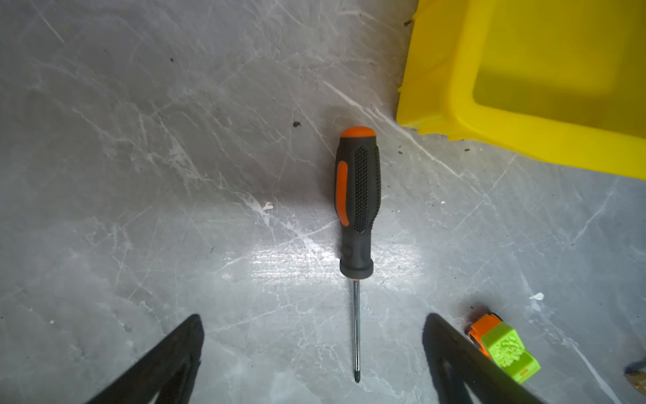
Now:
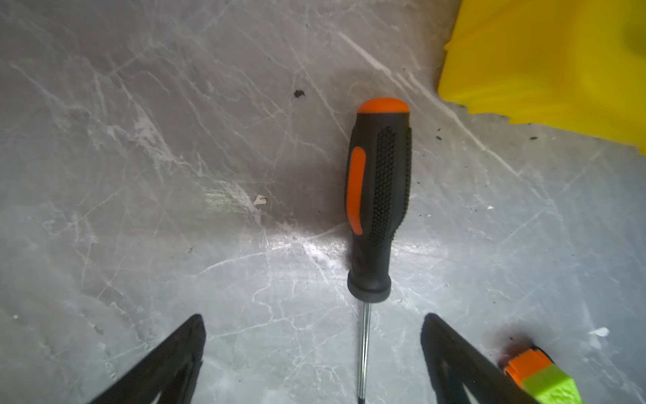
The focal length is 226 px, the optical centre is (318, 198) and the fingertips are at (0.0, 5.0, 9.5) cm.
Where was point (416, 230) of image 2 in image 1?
[390, 223]
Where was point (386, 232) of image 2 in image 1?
[366, 221]
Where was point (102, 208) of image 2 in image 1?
[138, 219]
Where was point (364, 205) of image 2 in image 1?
[348, 203]
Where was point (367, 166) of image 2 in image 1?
[349, 174]
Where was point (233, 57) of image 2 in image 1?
[247, 100]
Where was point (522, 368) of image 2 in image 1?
[480, 328]
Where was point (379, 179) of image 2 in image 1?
[358, 183]
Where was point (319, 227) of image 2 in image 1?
[315, 225]
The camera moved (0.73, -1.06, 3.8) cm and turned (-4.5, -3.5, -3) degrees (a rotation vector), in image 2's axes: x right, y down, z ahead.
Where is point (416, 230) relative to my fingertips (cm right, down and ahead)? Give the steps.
Same point in image 1: (390, 223)
Lens distortion: small
Without the rotation = (390, 223) rotated by (4.5, 3.5, 3) degrees = (404, 210)
Parallax in y = 210 - 230 = -20 px
Pixels from centre = 210 - 198 = 12 px
Depth = (focal length * move down - pixels from centre * move ahead) / parallax = (226 * (-1.06) - 12 * 3.8) / (-20) = (-239.56 - 45.6) / (-20) = -285.16 / (-20) = 14.3 cm
Right of the camera = (x - centre x) * depth / focal length = (416 - 318) * 14.3 / 226 = 6.2 cm
Down from the camera = (y - centre y) * depth / focal length = (230 - 198) * 14.3 / 226 = 2.0 cm
Offset = (right, down, depth) - fingertips = (6.2, 2.0, 14.3) - (0.0, 5.0, 9.5) = (6.2, -3.0, 4.8) cm
Would closing now pinch that exact spot? no
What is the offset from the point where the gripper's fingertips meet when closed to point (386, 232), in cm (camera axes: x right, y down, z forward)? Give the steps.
Same point in image 1: (366, 221)
Lens distortion: small
Without the rotation = (366, 221) rotated by (4.5, 3.5, 3) degrees = (380, 206)
Parallax in y = 206 - 232 = -26 px
Pixels from centre = 206 - 198 = 8 px
Depth = (focal length * move down - pixels from centre * move ahead) / parallax = (226 * (-1.06) - 8 * 3.8) / (-26) = (-239.56 - 30.4) / (-26) = -269.96 / (-26) = 10.4 cm
Right of the camera: about 3.1 cm
Down from the camera: about 1.4 cm
Offset = (right, down, depth) - fingertips = (3.1, 1.4, 10.4) - (0.0, 5.0, 9.5) = (3.1, -3.6, 0.9) cm
Would closing now pinch that exact spot? no
